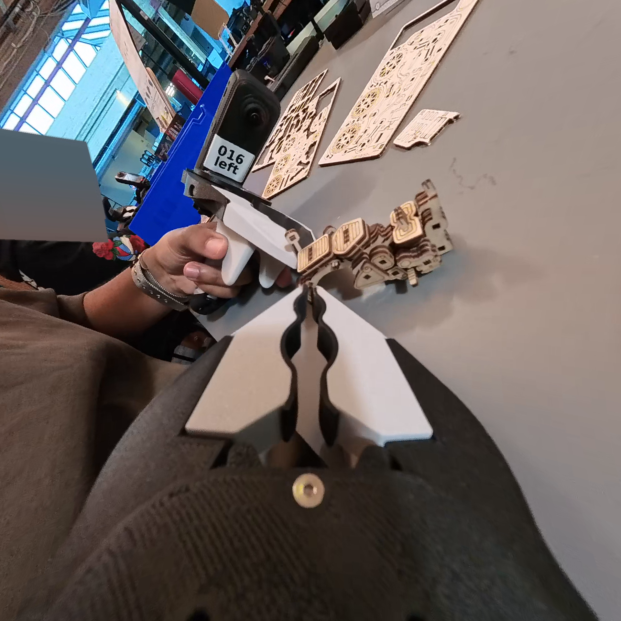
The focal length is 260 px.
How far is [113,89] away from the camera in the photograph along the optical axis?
4648 millimetres

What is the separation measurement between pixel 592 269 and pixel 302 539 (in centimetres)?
12.0

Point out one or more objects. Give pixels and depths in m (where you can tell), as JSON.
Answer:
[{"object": "blue bin", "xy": [177, 173]}, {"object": "small sheet offcut", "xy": [427, 127], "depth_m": 0.176}]

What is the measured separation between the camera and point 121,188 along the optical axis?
492.4cm

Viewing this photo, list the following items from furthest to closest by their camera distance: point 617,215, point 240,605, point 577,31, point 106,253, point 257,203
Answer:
1. point 106,253
2. point 257,203
3. point 577,31
4. point 617,215
5. point 240,605

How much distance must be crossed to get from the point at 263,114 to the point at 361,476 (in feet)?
0.874

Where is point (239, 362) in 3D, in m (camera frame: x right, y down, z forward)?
(-0.023, 0.017, 0.083)

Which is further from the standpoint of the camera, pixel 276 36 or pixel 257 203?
pixel 276 36

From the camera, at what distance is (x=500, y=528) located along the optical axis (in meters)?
0.048

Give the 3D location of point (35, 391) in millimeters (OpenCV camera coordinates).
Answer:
(-172, 51, 162)

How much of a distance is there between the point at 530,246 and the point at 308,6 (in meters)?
2.627

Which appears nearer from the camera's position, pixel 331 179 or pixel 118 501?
pixel 118 501

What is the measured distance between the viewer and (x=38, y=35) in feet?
13.262

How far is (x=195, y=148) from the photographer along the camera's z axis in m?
0.497

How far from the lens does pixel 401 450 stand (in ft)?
0.198

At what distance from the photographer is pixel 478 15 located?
0.192 meters

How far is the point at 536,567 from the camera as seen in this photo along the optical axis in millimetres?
44
